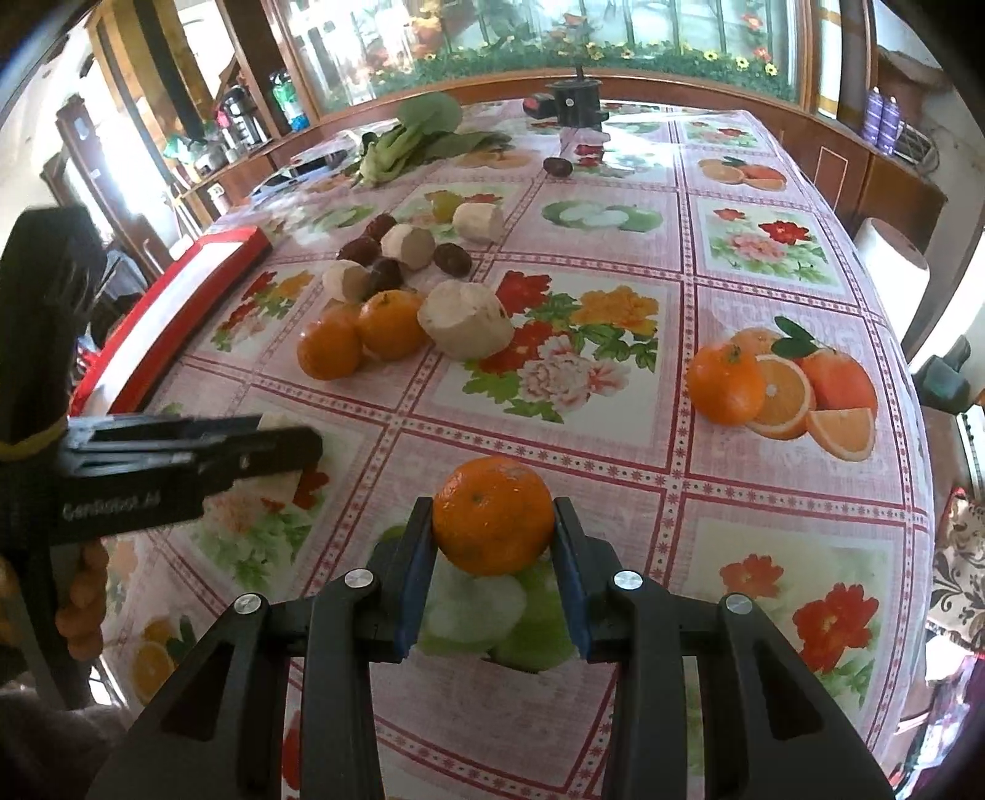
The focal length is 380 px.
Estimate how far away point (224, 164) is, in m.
1.181
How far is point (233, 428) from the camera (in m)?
0.147
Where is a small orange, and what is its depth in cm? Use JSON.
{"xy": [494, 506], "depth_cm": 9.8}
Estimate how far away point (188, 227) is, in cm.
152.2
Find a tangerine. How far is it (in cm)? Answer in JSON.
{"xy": [726, 384], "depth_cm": 11.9}
